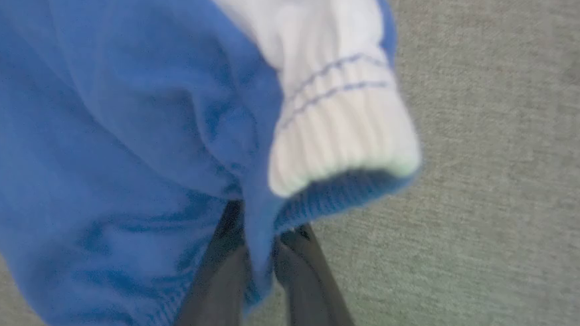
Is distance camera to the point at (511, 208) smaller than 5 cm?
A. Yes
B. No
B
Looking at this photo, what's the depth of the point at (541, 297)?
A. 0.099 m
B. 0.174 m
A
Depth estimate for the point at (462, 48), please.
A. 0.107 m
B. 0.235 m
A
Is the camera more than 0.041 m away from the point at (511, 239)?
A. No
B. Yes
B
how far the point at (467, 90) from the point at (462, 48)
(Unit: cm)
1.4 cm
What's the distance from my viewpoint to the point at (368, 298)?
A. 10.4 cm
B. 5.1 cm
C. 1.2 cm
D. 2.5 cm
A
